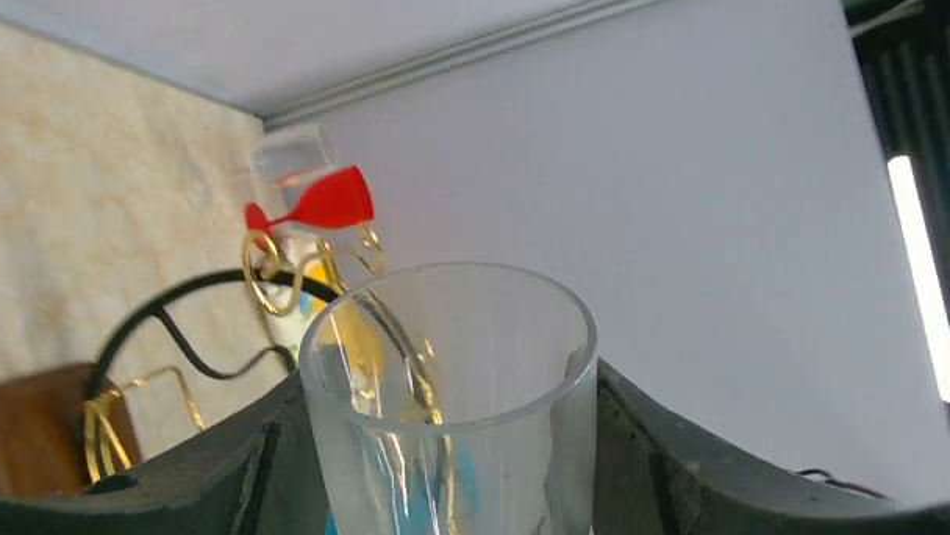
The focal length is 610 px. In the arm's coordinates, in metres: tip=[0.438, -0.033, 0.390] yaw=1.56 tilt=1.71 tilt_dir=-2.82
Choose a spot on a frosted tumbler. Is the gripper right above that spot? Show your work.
Frosted tumbler: at (447, 374)
Going straight down, the gripper lands at: (461, 367)
Offset right in the picture ≈ -0.001 m
Offset up in the picture ≈ -0.001 m
Picture right, in the arm's axes = (cos(yaw), sin(yaw)) = (cos(1.56), sin(1.56)) = (0.011, 1.000)
Picture up, in the arm's axes = (-sin(yaw), cos(yaw)) = (-1.000, 0.011)
Move = offset right · picture right + offset up · picture up = -0.001 · (0.011, 1.000) + (-0.001) · (-1.000, 0.011) = (0.001, -0.001) m
Target = tip + move = (0.438, -0.033) + (0.001, -0.001) = (0.439, -0.034) m
Distance to move = √(0.001² + (-0.001)²) = 0.001 m
Lined up (within 0.02 m)? 0.001 < 0.02, so yes
